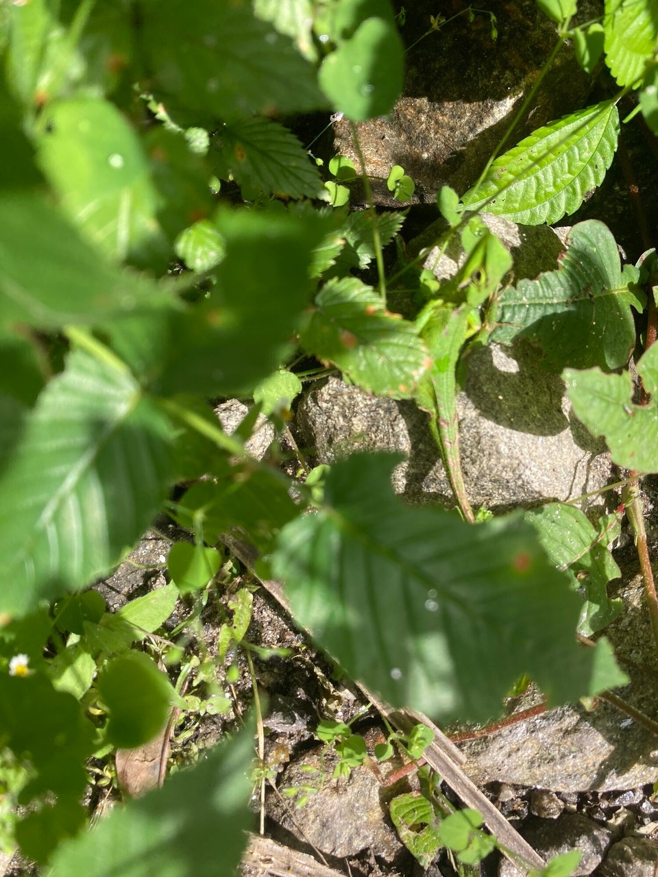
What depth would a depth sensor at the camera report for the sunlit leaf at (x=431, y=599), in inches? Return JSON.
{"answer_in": 8.8}
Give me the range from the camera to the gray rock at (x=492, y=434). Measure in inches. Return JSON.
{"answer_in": 14.7}
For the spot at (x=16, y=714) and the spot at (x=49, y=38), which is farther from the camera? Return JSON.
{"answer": "spot at (x=16, y=714)"}
